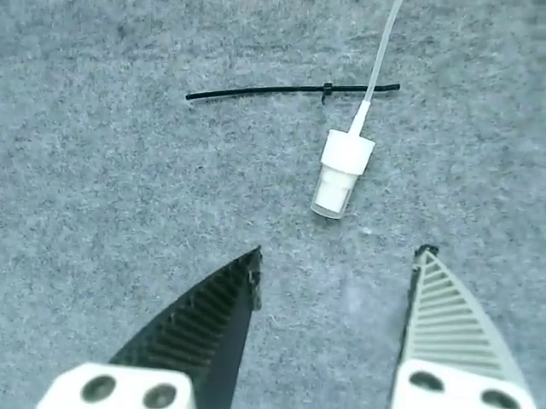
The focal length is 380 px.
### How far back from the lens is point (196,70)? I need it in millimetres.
about 211 mm

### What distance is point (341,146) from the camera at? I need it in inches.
about 7.2 in

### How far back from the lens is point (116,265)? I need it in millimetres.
about 244 mm

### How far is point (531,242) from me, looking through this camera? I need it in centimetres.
about 18.9 cm

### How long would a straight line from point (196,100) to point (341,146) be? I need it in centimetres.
about 8.7 cm

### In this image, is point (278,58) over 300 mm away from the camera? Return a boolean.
false

